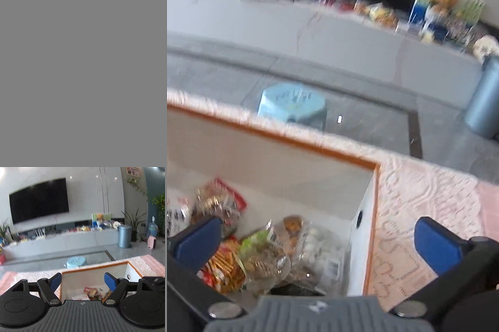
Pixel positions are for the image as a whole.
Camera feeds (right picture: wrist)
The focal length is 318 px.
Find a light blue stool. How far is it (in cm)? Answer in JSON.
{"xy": [291, 105], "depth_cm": 107.8}
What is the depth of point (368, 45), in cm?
156.1
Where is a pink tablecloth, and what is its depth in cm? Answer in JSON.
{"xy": [433, 198], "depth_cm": 49.3}
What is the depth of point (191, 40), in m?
1.68
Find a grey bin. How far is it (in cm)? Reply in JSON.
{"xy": [494, 96], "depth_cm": 136.4}
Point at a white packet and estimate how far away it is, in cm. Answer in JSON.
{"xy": [167, 210], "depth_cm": 33.0}
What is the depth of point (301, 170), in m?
0.38
